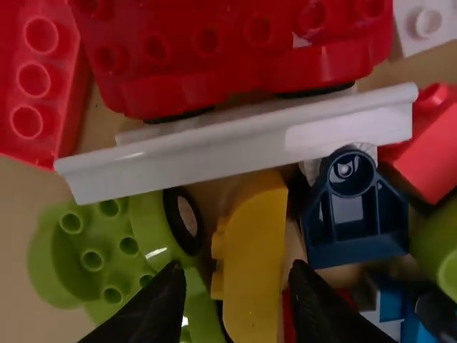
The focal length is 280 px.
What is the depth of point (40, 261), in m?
0.104
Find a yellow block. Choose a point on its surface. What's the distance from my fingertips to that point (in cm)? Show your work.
Where the fingertips would meet: at (236, 275), depth: about 9.5 cm
Yellow block: at (248, 239), depth: about 8.9 cm
Forward = object depth - fingertip depth = 8.9 - 9.5 = -0.6 cm
Right of the fingertips: about 0.4 cm
Down from the fingertips: about -1.4 cm
Distance = sqrt(forward^2 + right^2 + down^2) = sqrt((-0.6)^2 + 0.4^2 + (-1.4)^2) = 1.6 cm
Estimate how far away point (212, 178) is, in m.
0.081
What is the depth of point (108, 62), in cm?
8.8
